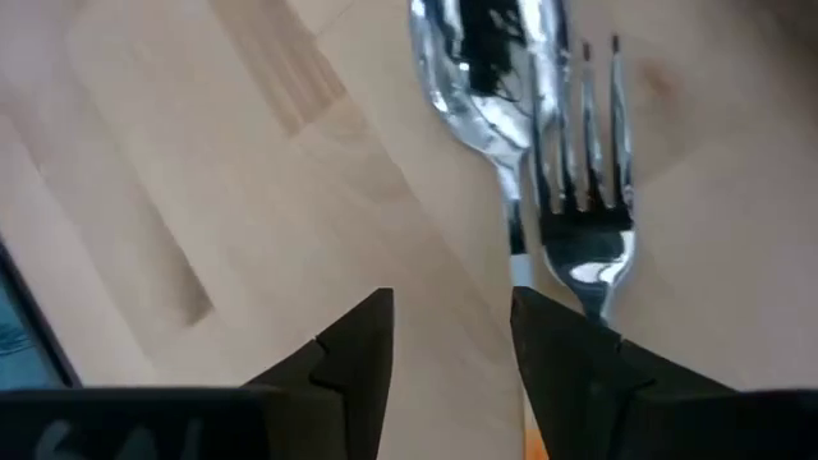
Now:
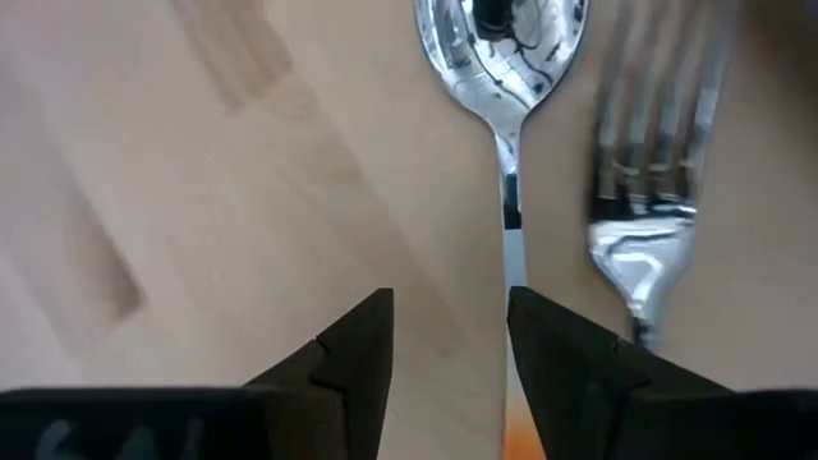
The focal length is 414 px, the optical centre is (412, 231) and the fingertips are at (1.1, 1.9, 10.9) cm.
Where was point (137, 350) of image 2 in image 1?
[206, 353]
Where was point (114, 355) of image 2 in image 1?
[185, 358]
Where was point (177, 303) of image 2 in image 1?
[239, 309]
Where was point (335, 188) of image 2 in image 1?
[382, 203]
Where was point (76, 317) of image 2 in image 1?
[150, 322]
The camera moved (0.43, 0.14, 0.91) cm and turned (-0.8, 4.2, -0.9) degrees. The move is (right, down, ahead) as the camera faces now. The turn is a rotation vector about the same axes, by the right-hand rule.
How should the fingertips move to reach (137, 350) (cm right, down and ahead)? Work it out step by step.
Match in image 1: (206, 353)
Lens distortion: small, but the point shifts too little to triangulate reliably
Depth by eye ~ 14.4 cm
Right of the camera = (x - centre x) * depth / focal length = (137 - 412) * 14.4 / 414 = -9.6 cm
Down from the camera = (y - centre y) * depth / focal length = (350 - 231) * 14.4 / 414 = 4.1 cm
From the fingertips = (right, down, depth) - fingertips = (-9.6, 4.1, 14.4) - (1.1, 1.9, 10.9) = (-10.7, 2.2, 3.5) cm
Would the fingertips close on that exact spot? no
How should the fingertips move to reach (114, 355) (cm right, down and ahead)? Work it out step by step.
Match in image 1: (185, 358)
Lens distortion: small
With the camera's turn undone = (185, 358) rotated by (0.8, -4.2, 0.9) degrees = (143, 353)
Disparity in x = 143 - 114 = 29 px
Pixels from centre = 143 - 412 = -269 px
Depth = (focal length * move right - pixels from centre * move ahead) / disparity = (414 * 0.43 - (-269) * 0.91) / 29 = (178.02 - (-244.79)) / 29 = 422.81 / 29 = 14.6 cm
Right of the camera ~ -10.7 cm
Down from the camera ~ 4.5 cm
From the fingertips = (right, down, depth) - fingertips = (-10.7, 4.5, 14.6) - (1.1, 1.9, 10.9) = (-11.8, 2.6, 3.7) cm
Would the fingertips close on that exact spot? no
